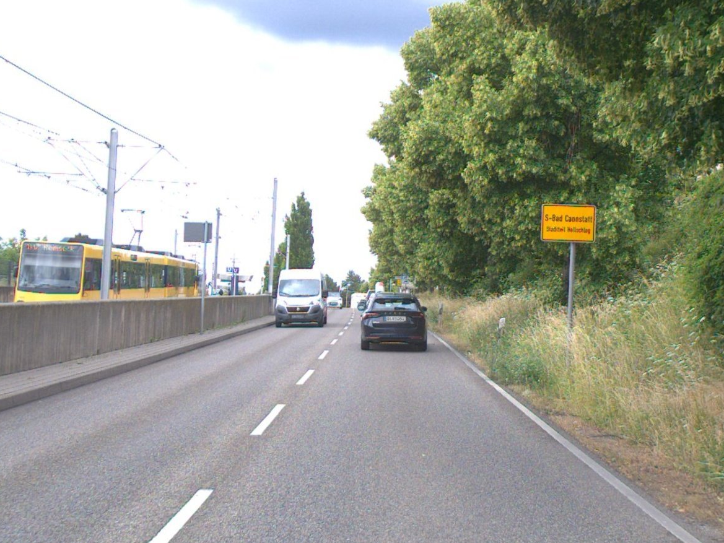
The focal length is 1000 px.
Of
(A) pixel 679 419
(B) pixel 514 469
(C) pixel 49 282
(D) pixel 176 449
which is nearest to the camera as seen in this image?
(B) pixel 514 469

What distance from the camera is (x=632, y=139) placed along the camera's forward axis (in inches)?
372

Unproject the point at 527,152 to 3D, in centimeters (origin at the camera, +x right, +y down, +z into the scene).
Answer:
(365, -249, 2187)

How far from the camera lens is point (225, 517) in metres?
6.81

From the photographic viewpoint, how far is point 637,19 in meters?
9.03

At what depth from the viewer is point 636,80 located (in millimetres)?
10657

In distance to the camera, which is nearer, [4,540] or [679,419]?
[4,540]

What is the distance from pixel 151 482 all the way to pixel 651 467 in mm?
4456

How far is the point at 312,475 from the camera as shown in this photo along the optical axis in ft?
27.7

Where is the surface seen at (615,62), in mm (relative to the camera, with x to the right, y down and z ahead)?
(2716, -2127, 10616)

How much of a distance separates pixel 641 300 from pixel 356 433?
972cm

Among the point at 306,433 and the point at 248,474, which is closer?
the point at 248,474

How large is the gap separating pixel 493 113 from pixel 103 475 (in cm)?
1516

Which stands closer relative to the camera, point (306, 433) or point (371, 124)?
point (306, 433)

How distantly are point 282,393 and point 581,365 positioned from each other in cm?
472

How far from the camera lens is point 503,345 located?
20683 mm

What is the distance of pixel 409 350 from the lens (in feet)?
85.9

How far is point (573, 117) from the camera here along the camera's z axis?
22808mm

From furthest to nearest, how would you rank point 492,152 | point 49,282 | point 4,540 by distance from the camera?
1. point 49,282
2. point 492,152
3. point 4,540

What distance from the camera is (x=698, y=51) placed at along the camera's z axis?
8054 millimetres

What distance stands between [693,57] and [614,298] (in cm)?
1376

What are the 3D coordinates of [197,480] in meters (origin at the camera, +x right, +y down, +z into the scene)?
(-1.33, 1.62, 8.17)

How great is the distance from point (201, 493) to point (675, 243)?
1875 cm
